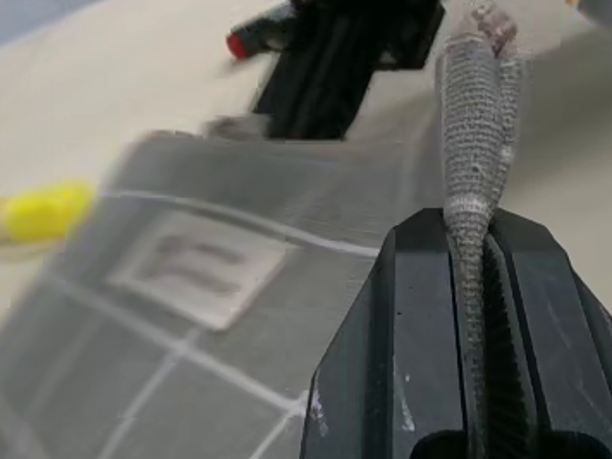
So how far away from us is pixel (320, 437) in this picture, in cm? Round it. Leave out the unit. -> 6
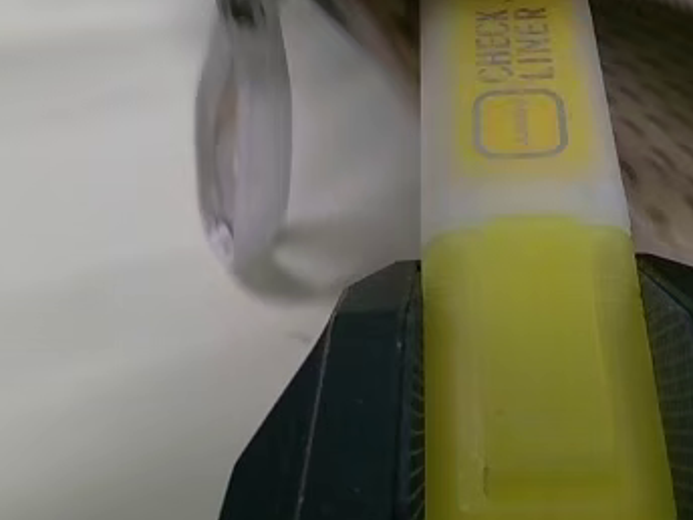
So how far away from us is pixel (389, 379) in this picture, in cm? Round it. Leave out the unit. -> 7
